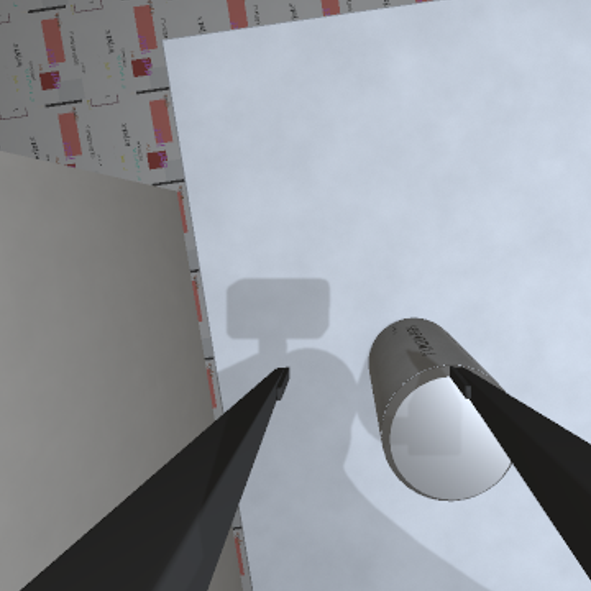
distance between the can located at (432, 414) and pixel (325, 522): 19.8 cm
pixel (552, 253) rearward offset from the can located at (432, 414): 7.4 cm
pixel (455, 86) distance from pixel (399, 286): 16.7 cm
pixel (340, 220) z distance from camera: 28.0 cm
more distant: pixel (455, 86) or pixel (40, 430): Pixel (40, 430)
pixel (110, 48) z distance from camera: 101.2 cm
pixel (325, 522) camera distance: 33.2 cm
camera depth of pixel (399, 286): 28.3 cm
